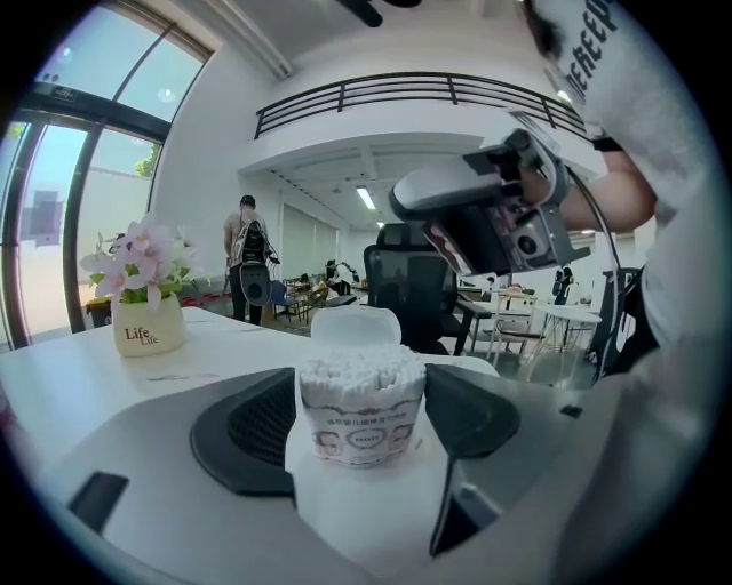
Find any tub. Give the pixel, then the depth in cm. (360, 400), 7cm
